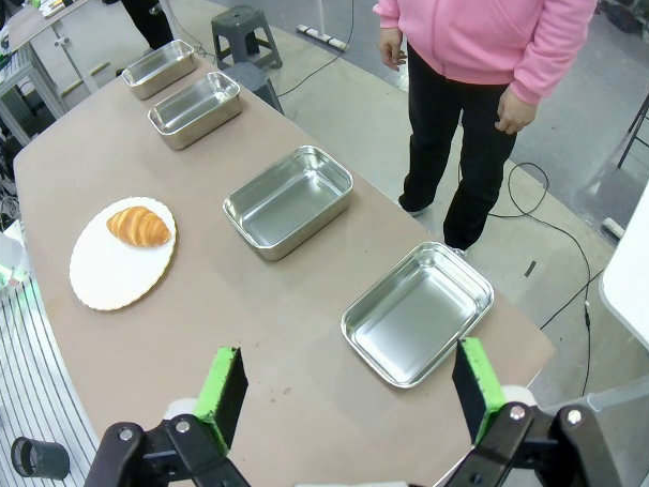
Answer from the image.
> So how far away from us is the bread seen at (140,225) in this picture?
595 millimeters
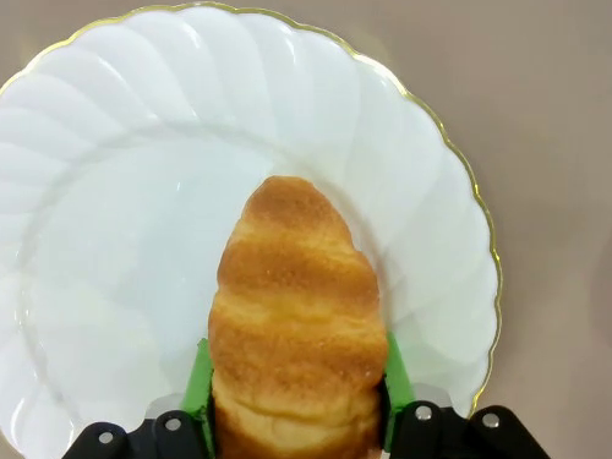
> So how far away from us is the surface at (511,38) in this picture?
140 millimeters
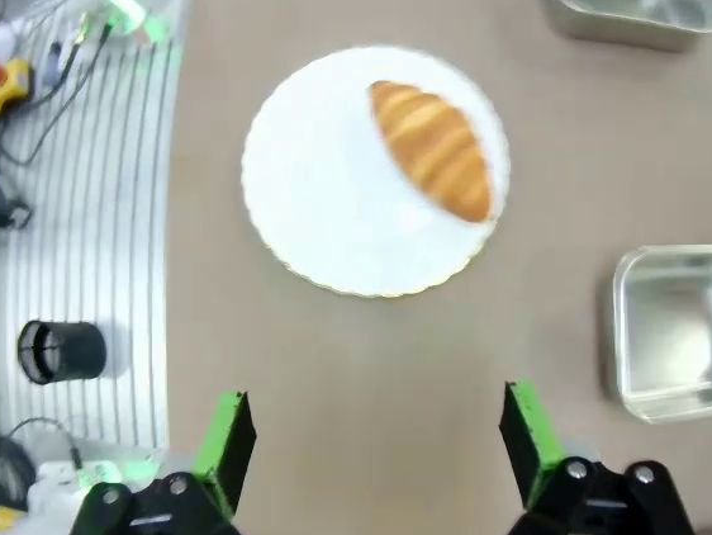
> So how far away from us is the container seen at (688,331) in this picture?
329 millimeters
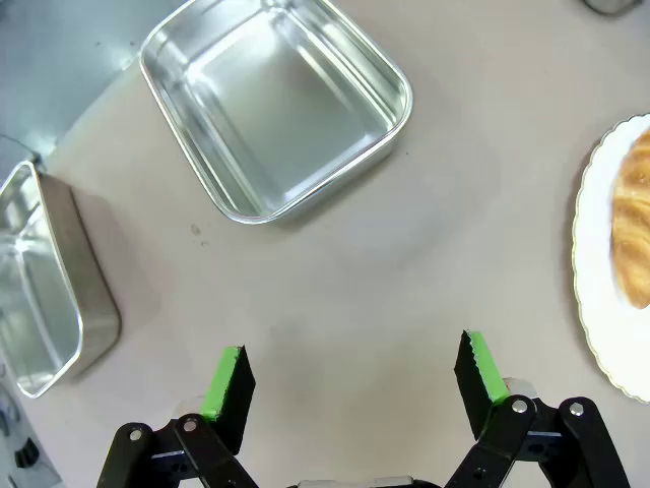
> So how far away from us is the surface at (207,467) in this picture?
76 millimeters
